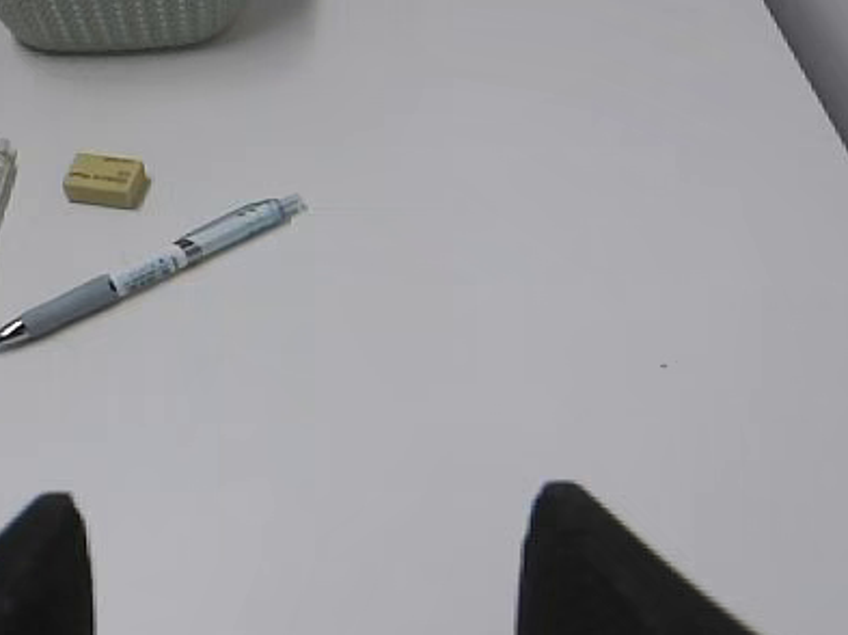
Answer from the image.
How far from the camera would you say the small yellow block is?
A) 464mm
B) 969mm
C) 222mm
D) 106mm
A)

